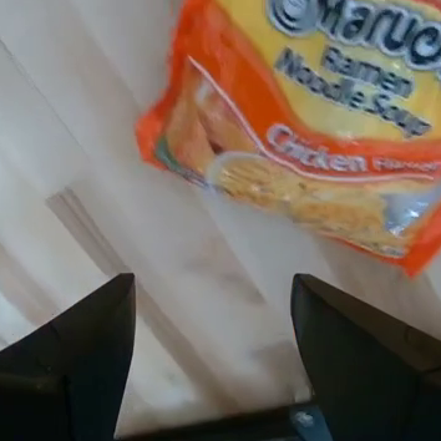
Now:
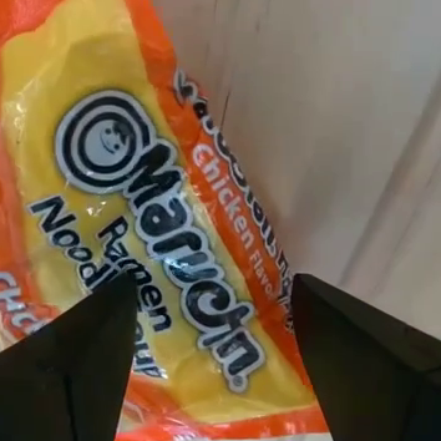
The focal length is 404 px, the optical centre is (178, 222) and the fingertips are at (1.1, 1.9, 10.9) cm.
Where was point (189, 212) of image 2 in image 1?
[369, 4]
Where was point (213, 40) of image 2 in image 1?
out of view
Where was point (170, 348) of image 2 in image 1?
[421, 98]
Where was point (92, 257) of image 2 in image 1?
[326, 81]
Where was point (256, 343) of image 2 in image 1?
out of view
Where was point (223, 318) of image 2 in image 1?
out of view
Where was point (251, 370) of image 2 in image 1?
out of view
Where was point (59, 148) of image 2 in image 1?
[271, 16]
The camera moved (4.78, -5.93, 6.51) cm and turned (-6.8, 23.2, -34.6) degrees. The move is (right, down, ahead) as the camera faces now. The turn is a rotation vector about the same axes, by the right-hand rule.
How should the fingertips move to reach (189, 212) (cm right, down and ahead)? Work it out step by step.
In image 1: (369, 4)
Lens distortion: small
Without the rotation = (369, 4) rotated by (6.8, -23.2, 34.6) degrees = (297, 70)
Disparity in y = 70 − 212 = -142 px
Pixels from centre = 70 − 222 = -152 px
Depth = (focal length × move down − pixels from centre × move ahead) ÷ disparity = (404 × (-5.93) − (-152) × 6.51) ÷ (-142) = (-2395.72 − (-989.52)) ÷ (-142) = -1406.2 ÷ (-142) = 9.9 cm
Right of the camera = (x − centre x) × depth ÷ focal length = (189 − 178) × 9.9 ÷ 404 = 0.3 cm
Down from the camera = (y − centre y) × depth ÷ focal length = (212 − 222) × 9.9 ÷ 404 = -0.2 cm
From the fingertips = (right, down, depth) − fingertips = (0.3, -0.2, 9.9) − (1.1, 1.9, 10.9) = (-0.8, -2.1, -1.0) cm
Between the fingers? no
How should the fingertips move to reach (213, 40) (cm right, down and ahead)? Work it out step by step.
In image 1: out of view, so can't triangulate
Estimated depth ≈ 9.2 cm
Right of the camera = (x − centre x) × depth ÷ focal length = (213 − 178) × 9.2 ÷ 404 = 0.8 cm
Down from the camera = (y − centre y) × depth ÷ focal length = (40 − 222) × 9.2 ÷ 404 = -4.1 cm
From the fingertips = (right, down, depth) − fingertips = (0.8, -4.1, 9.2) − (1.1, 1.9, 10.9) = (-0.3, -6.0, -1.7) cm
Between the fingers? no
